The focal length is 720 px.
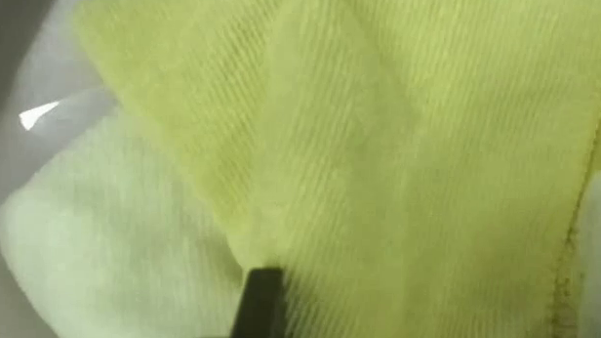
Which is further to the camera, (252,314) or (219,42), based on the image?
(219,42)

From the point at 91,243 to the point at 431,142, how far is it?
0.280 feet

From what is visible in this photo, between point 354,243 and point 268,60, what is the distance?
0.05 meters

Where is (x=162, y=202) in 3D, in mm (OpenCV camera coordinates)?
(-34, 8, 178)

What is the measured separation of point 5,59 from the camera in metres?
0.21

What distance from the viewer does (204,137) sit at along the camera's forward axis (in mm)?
171

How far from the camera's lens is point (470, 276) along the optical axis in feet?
0.54

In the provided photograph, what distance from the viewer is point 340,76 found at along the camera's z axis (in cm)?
16.3

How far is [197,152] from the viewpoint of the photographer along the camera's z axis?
171mm

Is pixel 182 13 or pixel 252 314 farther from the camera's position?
pixel 182 13

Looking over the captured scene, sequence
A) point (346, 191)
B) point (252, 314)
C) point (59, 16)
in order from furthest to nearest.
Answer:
point (59, 16), point (346, 191), point (252, 314)

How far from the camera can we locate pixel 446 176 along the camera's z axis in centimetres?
17.0

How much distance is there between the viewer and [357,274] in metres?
0.16

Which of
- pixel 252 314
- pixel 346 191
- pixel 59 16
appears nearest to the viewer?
pixel 252 314

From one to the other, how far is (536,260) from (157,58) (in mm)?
102

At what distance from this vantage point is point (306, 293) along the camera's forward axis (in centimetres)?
15.6

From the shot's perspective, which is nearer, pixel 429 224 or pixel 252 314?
pixel 252 314

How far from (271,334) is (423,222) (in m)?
0.05

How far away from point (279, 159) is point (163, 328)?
49 millimetres

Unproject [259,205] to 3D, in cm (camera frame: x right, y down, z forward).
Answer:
(-0.9, 0.8, 16.3)

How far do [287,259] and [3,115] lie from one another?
0.11 metres

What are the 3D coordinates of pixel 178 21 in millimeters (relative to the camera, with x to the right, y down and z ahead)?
(-29, -35, 177)

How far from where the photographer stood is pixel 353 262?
0.524 ft
